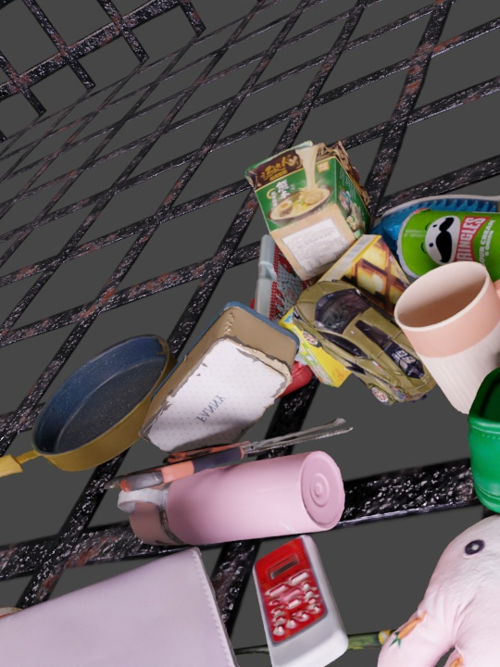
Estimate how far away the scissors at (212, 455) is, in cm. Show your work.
Edges: (103, 488), (345, 421)
Physical span across the view ≈ 22.1 cm
Apparent span = √((345 − 103)² + (488 − 421)²) = 251 px
Focal length ≈ 850 px
Distance from the camera = focal length × physical span / apparent span = 850 × 22.1 / 251 = 74.8 cm
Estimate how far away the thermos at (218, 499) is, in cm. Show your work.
Edges: (129, 522), (344, 487)
Physical span across the view ≈ 18.8 cm
Apparent span = √((344 − 129)² + (522 − 487)²) = 218 px
Distance from the camera = focal length × physical span / apparent span = 850 × 18.8 / 218 = 73.3 cm
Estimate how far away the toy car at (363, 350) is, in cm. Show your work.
Edges: (303, 291), (428, 393)
Physical span across the view ≈ 15.0 cm
Apparent span = √((428 − 303)² + (393 − 291)²) = 161 px
Distance from the camera = focal length × physical span / apparent span = 850 × 15.0 / 161 = 79.2 cm
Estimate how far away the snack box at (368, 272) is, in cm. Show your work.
Edges: (397, 261), (300, 361)
Physical span across the view ≈ 14.1 cm
Apparent span = √((397 − 300)² + (361 − 261)²) = 139 px
Distance from the camera = focal length × physical span / apparent span = 850 × 14.1 / 139 = 86.2 cm
